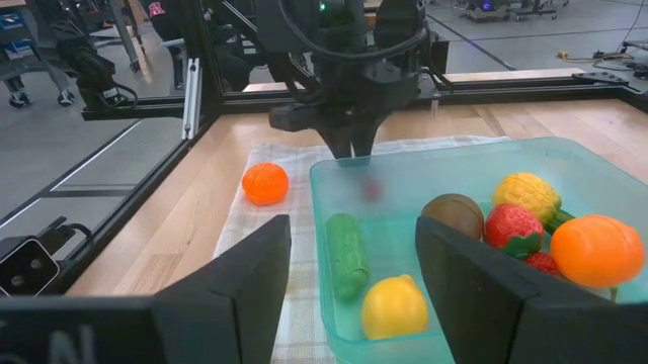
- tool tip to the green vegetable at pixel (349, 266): 155mm
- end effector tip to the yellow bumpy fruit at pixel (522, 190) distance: 251mm
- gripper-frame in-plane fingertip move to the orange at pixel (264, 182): 75mm left / 74mm down
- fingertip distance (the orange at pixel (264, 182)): 264mm
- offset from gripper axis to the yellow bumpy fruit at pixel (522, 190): 170mm right / 57mm down
